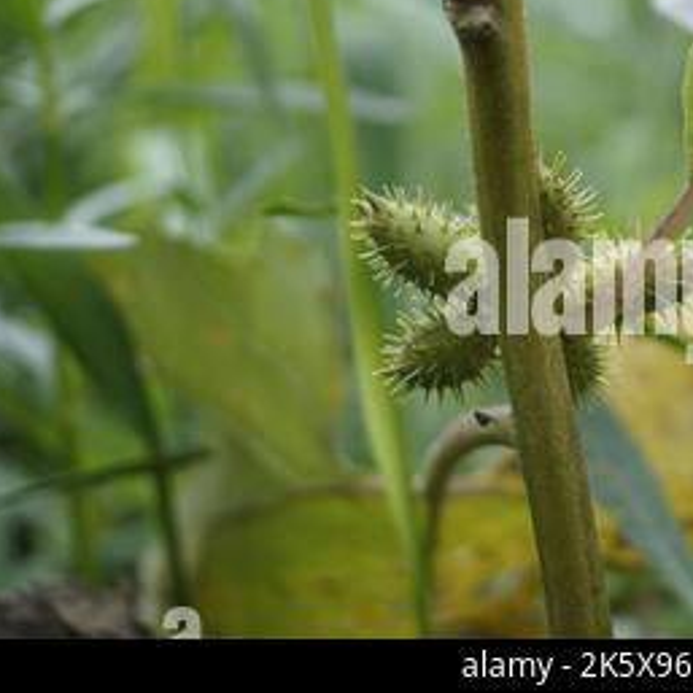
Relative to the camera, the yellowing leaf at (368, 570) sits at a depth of 22.7 inches.
